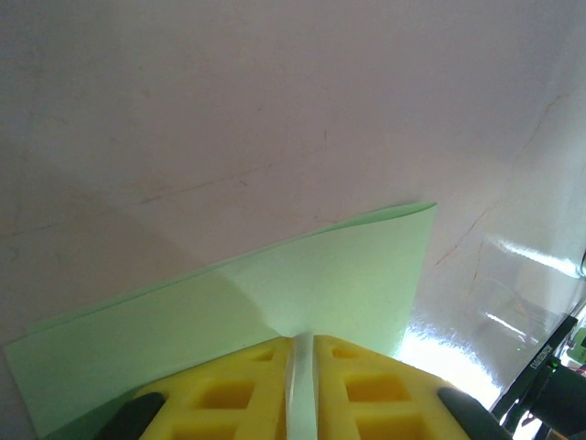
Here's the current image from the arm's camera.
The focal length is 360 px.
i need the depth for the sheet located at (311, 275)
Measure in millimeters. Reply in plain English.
In camera coordinates, the sheet located at (311, 275) has a depth of 88 millimeters.
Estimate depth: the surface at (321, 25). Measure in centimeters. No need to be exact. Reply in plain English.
From the lens, the surface at (321, 25) is about 6 centimeters away.
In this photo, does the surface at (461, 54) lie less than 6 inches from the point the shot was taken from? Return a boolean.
true
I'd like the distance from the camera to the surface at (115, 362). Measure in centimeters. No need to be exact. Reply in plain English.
The depth of the surface at (115, 362) is 6 centimeters.
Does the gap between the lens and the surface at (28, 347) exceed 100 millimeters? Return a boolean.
false
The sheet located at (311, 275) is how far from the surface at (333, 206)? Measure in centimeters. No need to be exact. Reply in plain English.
A string stretched from the surface at (333, 206) to the sheet located at (311, 275) would measure 2 centimeters.
